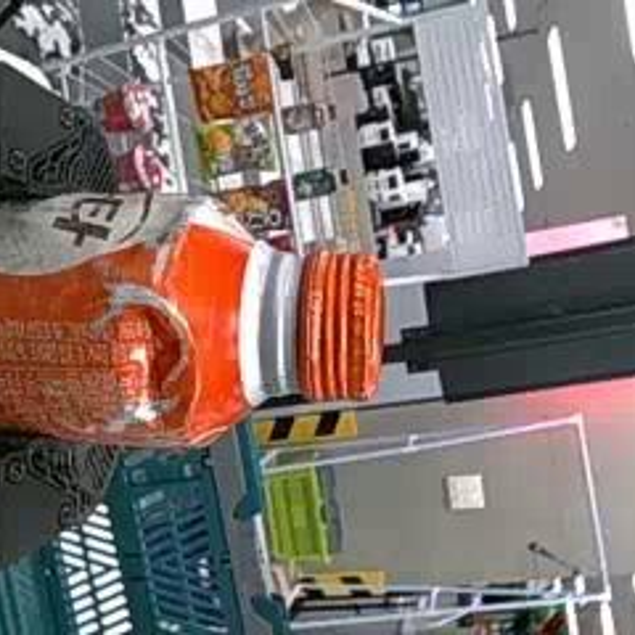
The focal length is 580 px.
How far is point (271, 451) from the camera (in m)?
2.252
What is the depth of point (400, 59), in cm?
853.3
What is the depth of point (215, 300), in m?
0.129
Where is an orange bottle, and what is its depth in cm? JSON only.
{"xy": [88, 318], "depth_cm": 12.3}
